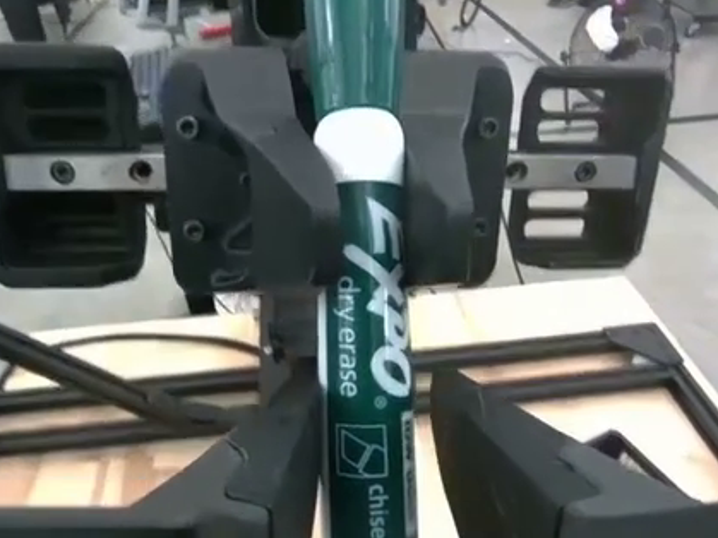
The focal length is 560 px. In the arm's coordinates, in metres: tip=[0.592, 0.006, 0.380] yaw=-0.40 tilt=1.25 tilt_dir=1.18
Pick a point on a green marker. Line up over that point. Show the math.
Green marker: at (362, 322)
Where the gripper would land: (375, 384)
Gap right in the image ≈ -0.003 m
Gap up in the image ≈ -0.003 m
Image right, in the arm's axes = (cos(yaw), sin(yaw)) = (cos(-0.40), sin(-0.40)) = (0.921, -0.389)
Image up, in the arm's axes = (-sin(yaw), cos(yaw)) = (0.389, 0.921)
Move = gap right · image right + gap up · image up = -0.003 · (0.921, -0.389) + (-0.003) · (0.389, 0.921) = (-0.004, -0.002) m
New position = tip + move = (0.592, 0.006) + (-0.004, -0.002) = (0.588, 0.004) m
Length of the move = √((-0.004)² + (-0.002)²) = 0.004 m
Already lined up (within 0.02 m)? 0.004 < 0.02, so yes
